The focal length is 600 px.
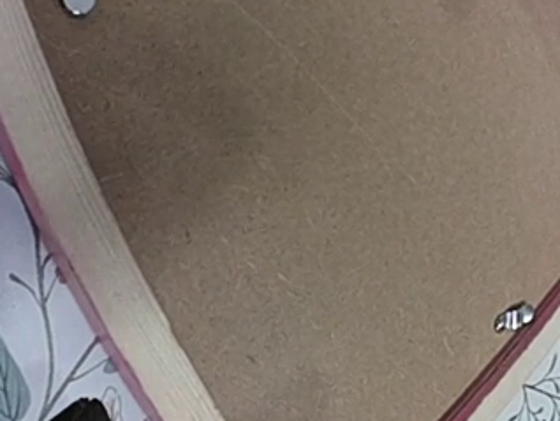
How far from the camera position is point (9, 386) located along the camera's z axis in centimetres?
13.7

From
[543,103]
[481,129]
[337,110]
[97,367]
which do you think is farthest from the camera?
[543,103]

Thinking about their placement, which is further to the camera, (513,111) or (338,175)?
(513,111)

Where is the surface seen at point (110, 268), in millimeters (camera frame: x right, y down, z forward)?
(-38, 13, 132)

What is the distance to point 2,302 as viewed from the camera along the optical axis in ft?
0.45

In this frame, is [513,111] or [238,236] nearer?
[238,236]

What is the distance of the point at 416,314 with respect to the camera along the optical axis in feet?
0.65

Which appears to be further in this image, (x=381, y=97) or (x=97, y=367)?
(x=381, y=97)

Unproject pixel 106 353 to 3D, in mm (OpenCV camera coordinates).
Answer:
(-46, 38, 152)

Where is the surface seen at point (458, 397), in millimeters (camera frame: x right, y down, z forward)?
(66, 72, 214)

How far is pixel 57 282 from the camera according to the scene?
14.4cm

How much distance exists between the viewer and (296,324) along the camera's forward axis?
17.0 cm

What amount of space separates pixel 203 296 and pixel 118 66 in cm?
6.1

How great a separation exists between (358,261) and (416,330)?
0.121 feet

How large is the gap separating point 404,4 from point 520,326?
0.14m

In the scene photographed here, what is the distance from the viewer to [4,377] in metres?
0.14

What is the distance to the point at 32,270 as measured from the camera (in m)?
0.14

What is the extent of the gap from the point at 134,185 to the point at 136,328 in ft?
0.11

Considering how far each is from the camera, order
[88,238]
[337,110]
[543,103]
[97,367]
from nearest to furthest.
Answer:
[88,238]
[97,367]
[337,110]
[543,103]

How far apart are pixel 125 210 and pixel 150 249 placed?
1.1 cm

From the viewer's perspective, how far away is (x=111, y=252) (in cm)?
13.2

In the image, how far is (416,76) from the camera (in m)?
0.19

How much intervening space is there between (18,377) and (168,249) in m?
0.05
